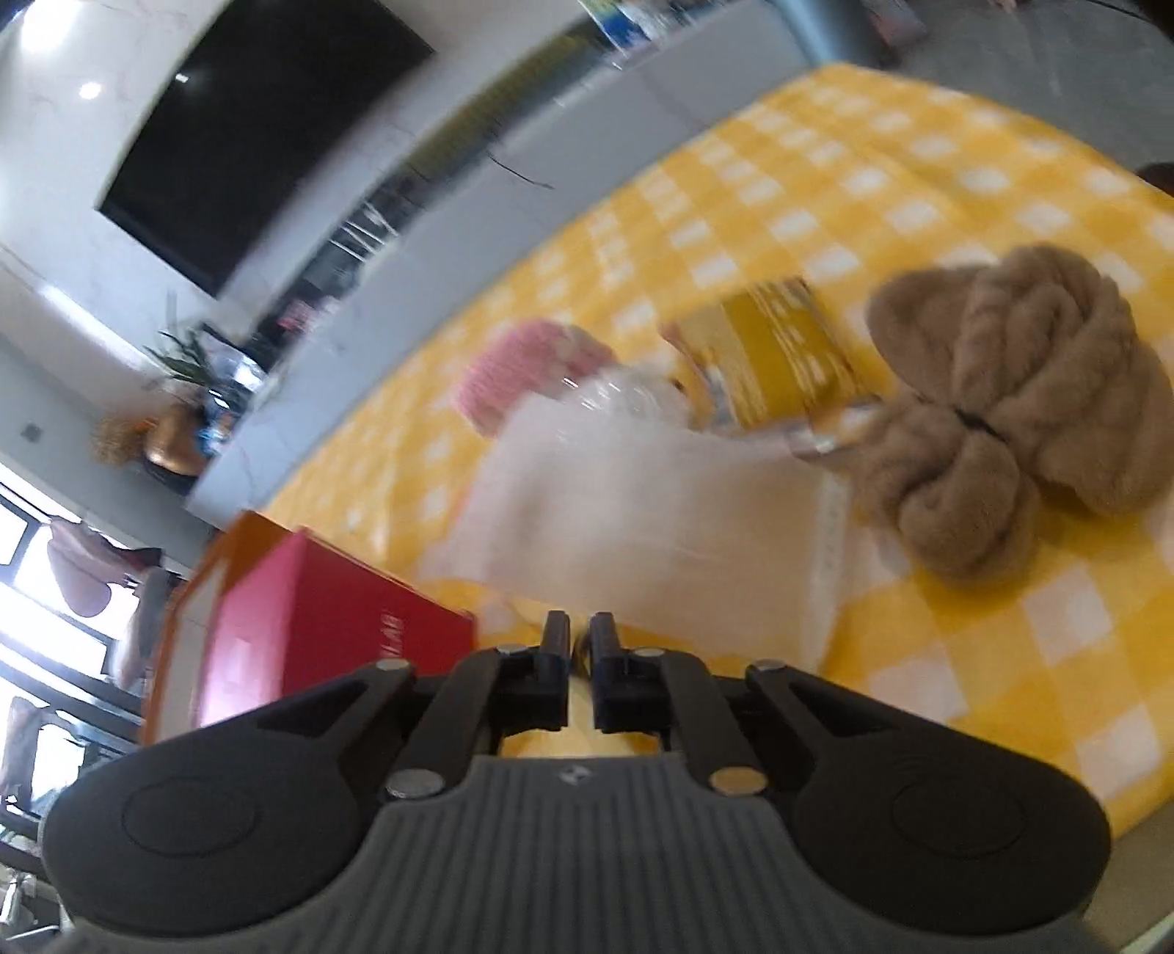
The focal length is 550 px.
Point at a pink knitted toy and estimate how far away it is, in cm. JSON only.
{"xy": [540, 352], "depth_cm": 26.7}
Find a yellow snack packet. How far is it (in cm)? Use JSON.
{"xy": [764, 359], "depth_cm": 22.2}
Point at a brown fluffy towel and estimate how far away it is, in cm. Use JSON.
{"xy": [1025, 362], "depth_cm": 12.1}
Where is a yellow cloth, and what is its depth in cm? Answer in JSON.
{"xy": [853, 177], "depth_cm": 28.1}
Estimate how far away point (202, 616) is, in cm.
40.8
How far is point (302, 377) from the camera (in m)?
1.799
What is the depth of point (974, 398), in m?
0.133
